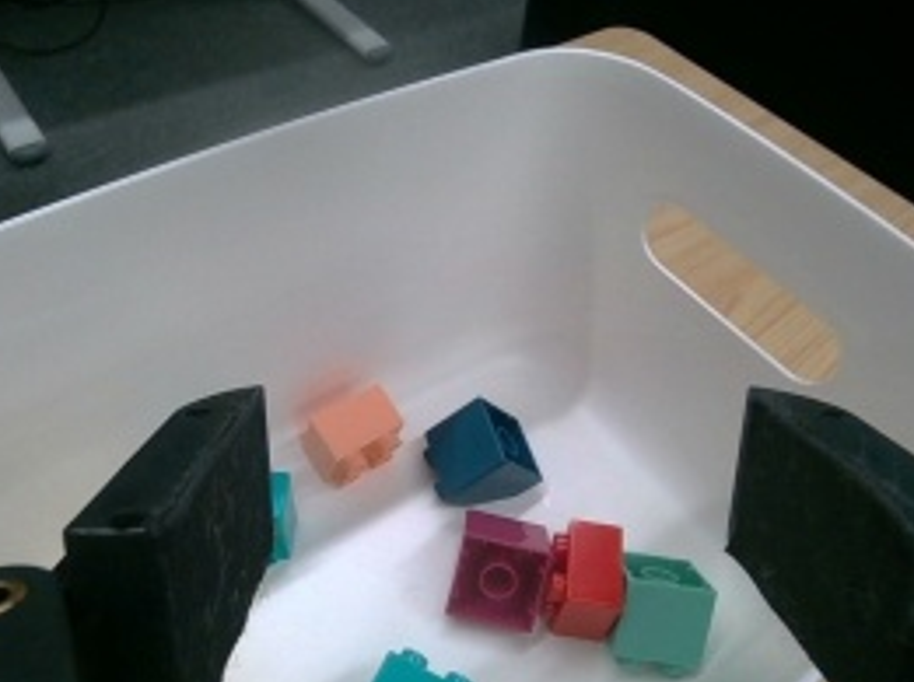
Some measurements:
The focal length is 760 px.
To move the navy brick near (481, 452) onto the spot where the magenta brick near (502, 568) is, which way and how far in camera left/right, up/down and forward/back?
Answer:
right by 0.6cm, down by 3.9cm, back by 2.2cm
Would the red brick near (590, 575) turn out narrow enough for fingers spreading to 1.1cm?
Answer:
no
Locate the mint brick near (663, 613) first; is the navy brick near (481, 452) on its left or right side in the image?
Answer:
left
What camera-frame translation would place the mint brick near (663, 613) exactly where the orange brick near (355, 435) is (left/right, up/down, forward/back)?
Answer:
left by 10.8cm, up by 6.0cm, forward by 2.9cm
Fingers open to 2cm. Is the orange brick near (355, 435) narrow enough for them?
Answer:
no
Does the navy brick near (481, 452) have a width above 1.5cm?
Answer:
yes
